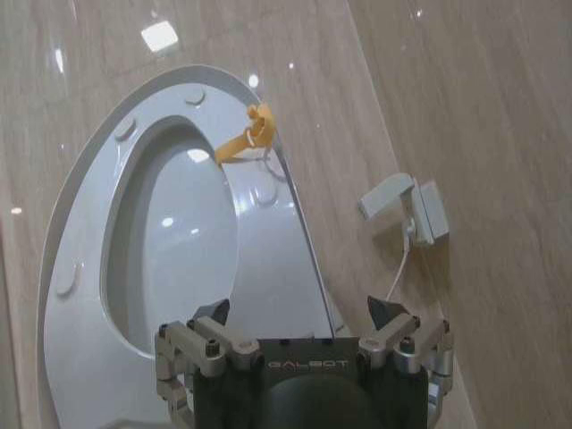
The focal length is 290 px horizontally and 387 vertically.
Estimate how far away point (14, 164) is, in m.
0.78
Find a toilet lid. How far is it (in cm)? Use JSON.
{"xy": [170, 232], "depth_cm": 47.2}
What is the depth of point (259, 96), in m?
0.75
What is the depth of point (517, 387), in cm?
47.8
